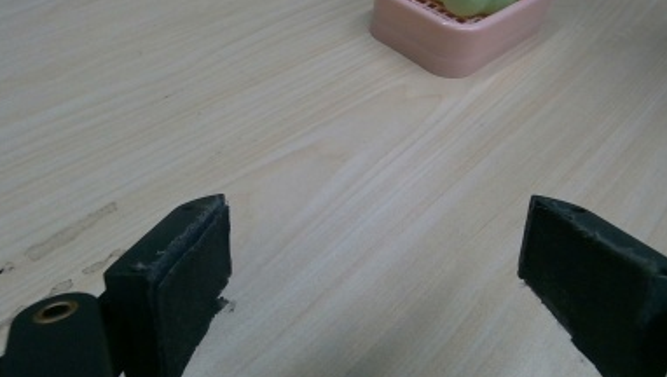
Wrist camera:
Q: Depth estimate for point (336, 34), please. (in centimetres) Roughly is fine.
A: 28 centimetres
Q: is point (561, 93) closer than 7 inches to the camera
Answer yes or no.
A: no
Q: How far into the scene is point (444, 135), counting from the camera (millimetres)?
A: 216 millimetres
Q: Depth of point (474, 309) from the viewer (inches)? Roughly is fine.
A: 6 inches
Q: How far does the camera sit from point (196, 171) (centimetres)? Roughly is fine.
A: 19 centimetres
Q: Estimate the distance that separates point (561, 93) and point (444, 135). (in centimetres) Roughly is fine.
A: 10 centimetres
